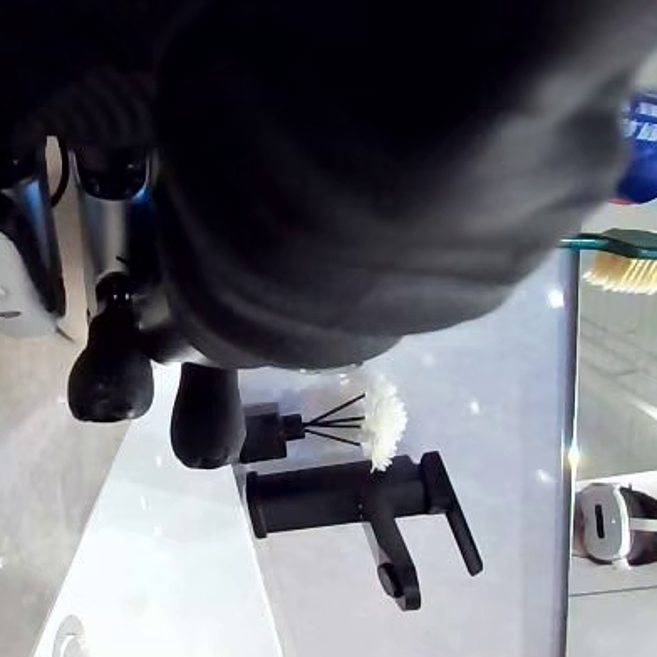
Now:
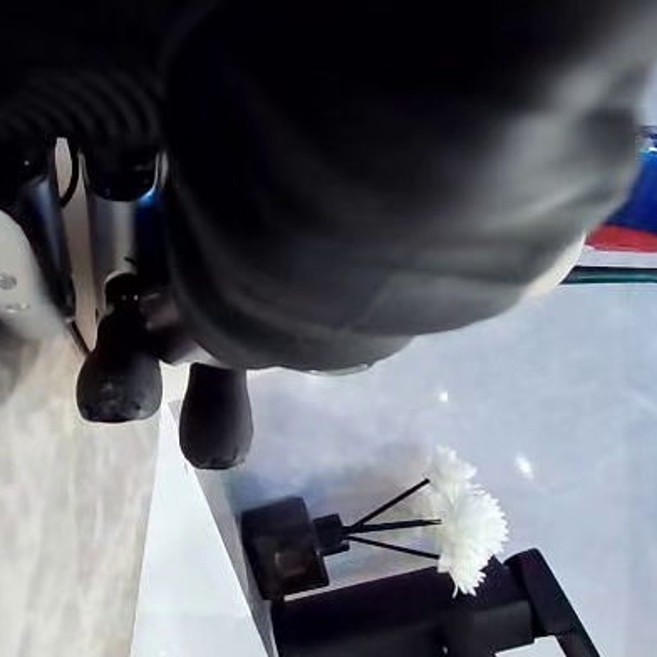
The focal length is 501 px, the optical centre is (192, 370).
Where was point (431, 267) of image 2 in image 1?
on the gripper
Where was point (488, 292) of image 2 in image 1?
on the gripper
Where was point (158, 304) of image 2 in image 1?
on the gripper
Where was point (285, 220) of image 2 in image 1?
on the gripper
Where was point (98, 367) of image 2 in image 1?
on the gripper
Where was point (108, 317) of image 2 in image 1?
on the gripper
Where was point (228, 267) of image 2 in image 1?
on the gripper
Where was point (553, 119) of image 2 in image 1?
on the gripper
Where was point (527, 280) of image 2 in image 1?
on the gripper
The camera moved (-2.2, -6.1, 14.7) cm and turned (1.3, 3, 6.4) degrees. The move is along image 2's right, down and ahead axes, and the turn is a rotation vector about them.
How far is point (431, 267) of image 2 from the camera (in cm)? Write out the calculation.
Match in image 1: it moves with the camera, so can't triangulate
Depth ≈ 5.5 cm
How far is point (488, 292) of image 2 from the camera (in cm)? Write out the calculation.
Match in image 1: it moves with the camera, so can't triangulate
Depth ≈ 6.1 cm
